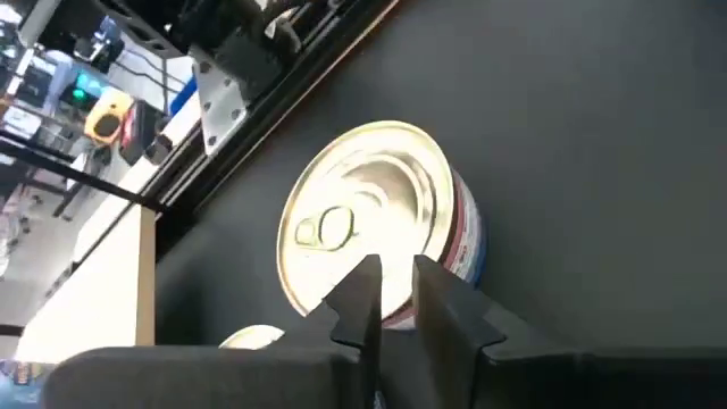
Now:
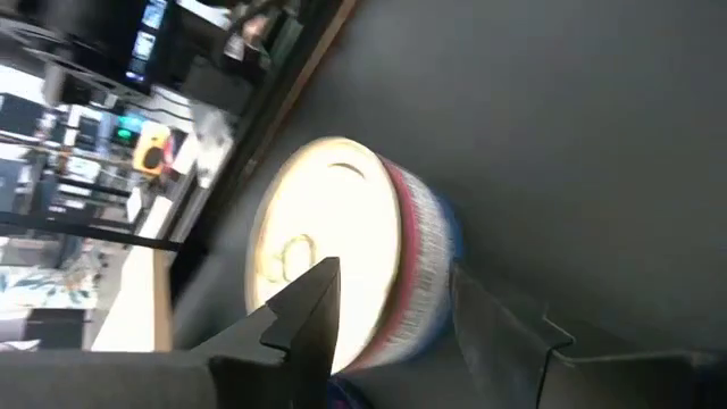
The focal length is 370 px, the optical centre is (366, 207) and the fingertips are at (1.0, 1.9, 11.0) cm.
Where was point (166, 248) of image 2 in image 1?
[153, 207]
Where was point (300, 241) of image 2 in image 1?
[340, 210]
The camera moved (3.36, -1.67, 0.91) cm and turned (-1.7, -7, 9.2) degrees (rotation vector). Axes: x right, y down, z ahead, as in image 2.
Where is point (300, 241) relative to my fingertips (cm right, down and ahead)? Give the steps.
In image 1: (340, 210)
Lens distortion: small
Without the rotation = (340, 210) rotated by (1.7, 7, -9.2) degrees = (385, 200)
Shift in x = 385 - 300 = 85 px
Pixels from centre = 385 - 366 = 19 px
Depth = (focal length * move right - pixels from centre * move ahead) / shift = (370 * 3.36 - 19 * 0.91) / 85 = (1243.2 - 17.29) / 85 = 1225.91 / 85 = 14.4 cm
Right of the camera = (x - centre x) * depth / focal length = (300 - 366) * 14.4 / 370 = -2.6 cm
Down from the camera = (y - centre y) * depth / focal length = (241 - 207) * 14.4 / 370 = 1.3 cm
From the fingertips = (right, down, depth) - fingertips = (-2.6, 1.3, 14.4) - (1.0, 1.9, 11.0) = (-3.6, -0.6, 3.4) cm
Between the fingers? no
